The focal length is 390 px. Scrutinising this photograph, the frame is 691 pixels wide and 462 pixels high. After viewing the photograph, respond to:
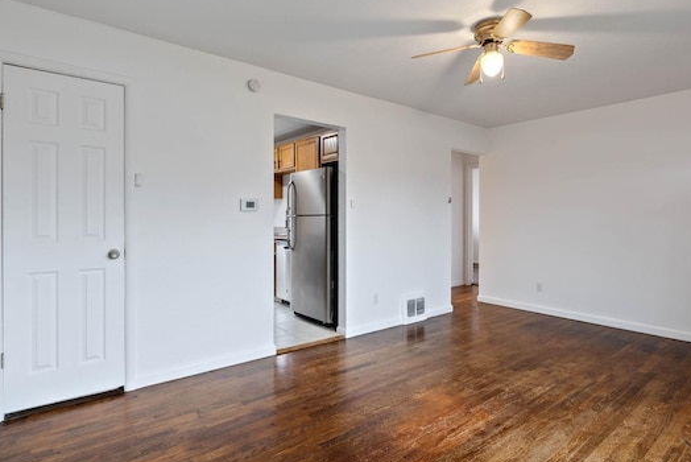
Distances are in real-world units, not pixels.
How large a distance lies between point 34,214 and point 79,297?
589 mm

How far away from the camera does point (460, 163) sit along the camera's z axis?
277 inches

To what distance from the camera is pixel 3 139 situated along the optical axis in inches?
91.1

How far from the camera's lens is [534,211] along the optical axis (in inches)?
201

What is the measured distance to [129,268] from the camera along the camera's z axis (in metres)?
2.75

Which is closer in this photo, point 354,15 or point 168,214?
point 354,15

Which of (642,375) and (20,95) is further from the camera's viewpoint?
(642,375)

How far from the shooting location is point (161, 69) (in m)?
2.86

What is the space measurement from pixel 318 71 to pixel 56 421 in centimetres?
312

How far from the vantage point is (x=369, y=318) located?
4.26 m

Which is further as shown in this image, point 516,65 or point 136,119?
point 516,65

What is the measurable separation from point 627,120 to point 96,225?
5158 millimetres

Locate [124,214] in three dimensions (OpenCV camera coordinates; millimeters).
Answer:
(-1532, -117, 2730)

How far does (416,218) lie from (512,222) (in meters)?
1.61

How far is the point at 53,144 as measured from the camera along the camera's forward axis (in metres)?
2.47

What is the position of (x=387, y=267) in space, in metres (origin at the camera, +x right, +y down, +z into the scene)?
(0.47, 0.40, 4.40)

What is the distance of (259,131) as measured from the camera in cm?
334

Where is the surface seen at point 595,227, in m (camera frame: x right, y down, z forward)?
(2.93, -0.04, 4.57)

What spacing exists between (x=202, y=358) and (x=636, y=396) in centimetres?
315

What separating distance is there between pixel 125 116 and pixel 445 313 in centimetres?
405

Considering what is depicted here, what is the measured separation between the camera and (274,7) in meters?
2.38

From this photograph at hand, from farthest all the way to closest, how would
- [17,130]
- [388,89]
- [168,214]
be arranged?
[388,89]
[168,214]
[17,130]

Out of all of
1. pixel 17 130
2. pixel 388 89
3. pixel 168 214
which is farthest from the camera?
pixel 388 89
